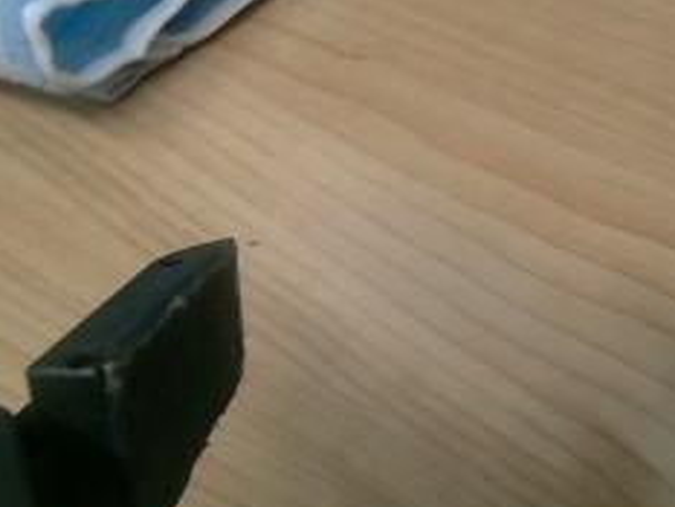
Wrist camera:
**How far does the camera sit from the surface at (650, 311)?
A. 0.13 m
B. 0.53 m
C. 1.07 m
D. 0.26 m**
A. 0.13 m

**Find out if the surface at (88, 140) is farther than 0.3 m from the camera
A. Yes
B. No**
B. No

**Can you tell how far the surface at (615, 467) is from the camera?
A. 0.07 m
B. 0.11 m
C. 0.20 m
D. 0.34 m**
B. 0.11 m

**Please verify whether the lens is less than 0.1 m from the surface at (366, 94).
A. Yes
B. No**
B. No

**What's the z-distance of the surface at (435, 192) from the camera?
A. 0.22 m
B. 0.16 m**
B. 0.16 m

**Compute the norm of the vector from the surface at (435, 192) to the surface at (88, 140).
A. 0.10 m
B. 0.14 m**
A. 0.10 m

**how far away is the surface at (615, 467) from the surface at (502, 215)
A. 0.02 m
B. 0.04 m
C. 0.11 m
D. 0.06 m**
D. 0.06 m

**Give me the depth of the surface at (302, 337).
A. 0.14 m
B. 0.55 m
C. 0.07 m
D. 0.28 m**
A. 0.14 m

